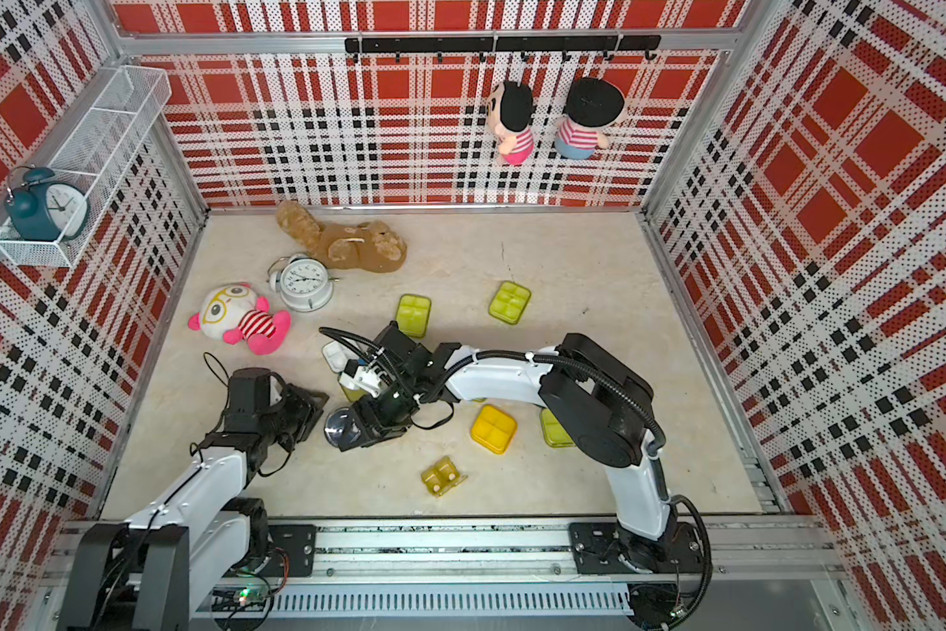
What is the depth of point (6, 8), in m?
0.677
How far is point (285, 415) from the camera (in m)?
0.776
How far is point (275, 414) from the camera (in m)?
0.764
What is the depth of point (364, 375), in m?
0.832
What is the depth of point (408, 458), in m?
0.845
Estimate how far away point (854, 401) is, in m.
0.712
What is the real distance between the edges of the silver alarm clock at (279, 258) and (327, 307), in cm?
16.2
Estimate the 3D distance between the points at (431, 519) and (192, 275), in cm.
74.8
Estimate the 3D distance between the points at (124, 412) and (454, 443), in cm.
65.5
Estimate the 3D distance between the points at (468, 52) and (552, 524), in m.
0.876
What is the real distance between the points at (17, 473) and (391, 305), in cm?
67.6
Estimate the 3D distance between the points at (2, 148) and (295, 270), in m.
0.537
